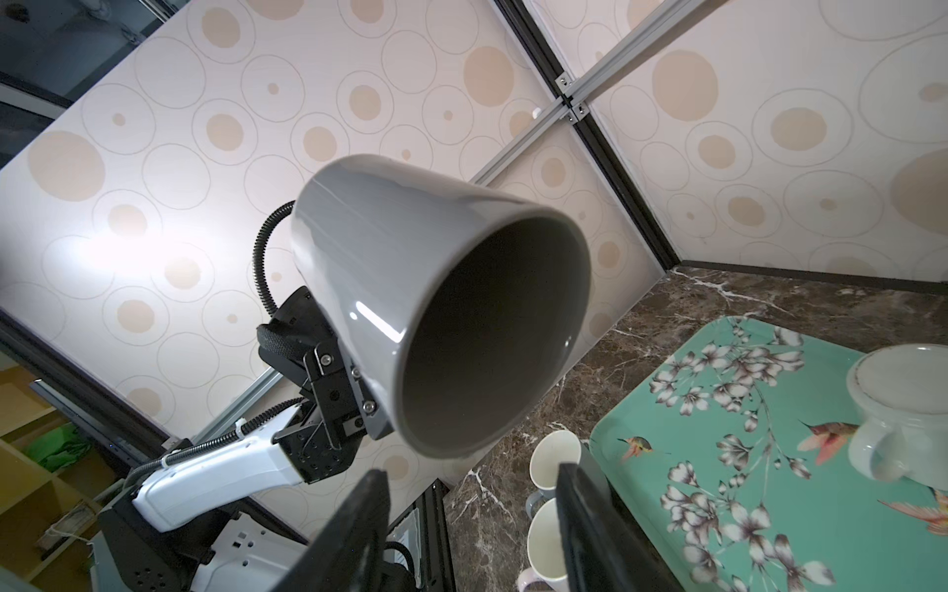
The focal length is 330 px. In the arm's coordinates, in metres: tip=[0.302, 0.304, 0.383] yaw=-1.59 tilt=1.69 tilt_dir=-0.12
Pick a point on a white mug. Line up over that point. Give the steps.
White mug: at (544, 543)
Going straight down, the gripper lands at: (470, 481)
Error right in the picture ≈ -0.118 m (measured in the arm's xy plane; from this camera angle, the point appears right of the landing spot)
Error up in the picture ≈ 0.206 m (measured in the arm's xy plane; from this camera angle, the point appears below the landing spot)
Picture right, in the arm's axes = (cos(yaw), sin(yaw)) = (cos(-1.59), sin(-1.59)) = (-0.019, -1.000)
Picture up, in the arm's axes = (-sin(yaw), cos(yaw)) = (1.000, -0.019)
Move = error right × picture right + error up × picture up = -0.118 × (-0.019, -1.000) + 0.206 × (1.000, -0.019) = (0.208, 0.114) m
Target = tip + move = (0.302, 0.304) + (0.208, 0.114) = (0.510, 0.418) m
Length of the move = √(0.208² + 0.114²) = 0.237 m
Lined up to begin with (within 0.02 m)? 0.237 ≥ 0.02, so no
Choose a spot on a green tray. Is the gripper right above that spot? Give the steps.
Green tray: at (729, 498)
Going straight down, the gripper lands at: (470, 481)
Error right in the picture ≈ 0.077 m
Error up in the picture ≈ 0.208 m (measured in the arm's xy plane; from this camera angle, the point appears below the landing spot)
Picture right, in the arm's axes = (cos(yaw), sin(yaw)) = (cos(-1.59), sin(-1.59)) = (-0.019, -1.000)
Picture up, in the arm's axes = (-sin(yaw), cos(yaw)) = (1.000, -0.019)
Move = error right × picture right + error up × picture up = 0.077 × (-0.019, -1.000) + 0.208 × (1.000, -0.019) = (0.207, -0.081) m
Target = tip + move = (0.302, 0.304) + (0.207, -0.081) = (0.509, 0.223) m
Length of the move = √(0.207² + (-0.081)²) = 0.222 m
Lined up (within 0.02 m)? 0.222 ≥ 0.02, so no
